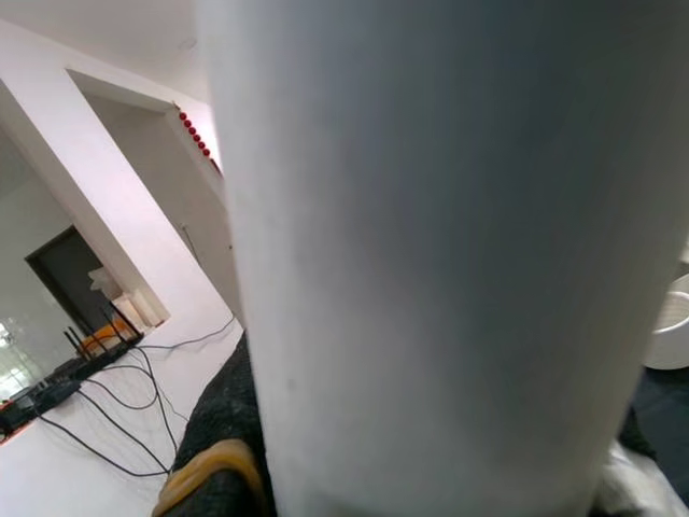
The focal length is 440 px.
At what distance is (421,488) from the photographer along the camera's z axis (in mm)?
63

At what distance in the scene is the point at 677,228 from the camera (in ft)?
0.166

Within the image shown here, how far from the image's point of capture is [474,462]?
60 mm

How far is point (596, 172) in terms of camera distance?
0.044m

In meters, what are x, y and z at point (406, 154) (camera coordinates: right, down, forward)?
(0.006, -0.010, 0.044)

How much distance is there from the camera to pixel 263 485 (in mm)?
65

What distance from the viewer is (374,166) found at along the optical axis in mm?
45

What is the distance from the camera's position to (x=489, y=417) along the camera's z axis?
0.186 feet

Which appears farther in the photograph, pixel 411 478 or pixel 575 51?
pixel 411 478

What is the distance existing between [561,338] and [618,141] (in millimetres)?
23

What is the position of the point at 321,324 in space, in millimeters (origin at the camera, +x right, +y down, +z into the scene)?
(-3, 9, 54)

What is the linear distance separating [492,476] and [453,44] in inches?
2.21

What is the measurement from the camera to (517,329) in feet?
0.166

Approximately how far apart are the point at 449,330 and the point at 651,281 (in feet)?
0.083

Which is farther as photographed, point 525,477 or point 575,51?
point 525,477

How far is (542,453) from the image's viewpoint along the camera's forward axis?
6.0 cm

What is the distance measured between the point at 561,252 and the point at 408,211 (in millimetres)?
17

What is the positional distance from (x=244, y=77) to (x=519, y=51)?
2.9 cm

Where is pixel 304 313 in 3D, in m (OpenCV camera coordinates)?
(-0.005, 0.008, 0.055)
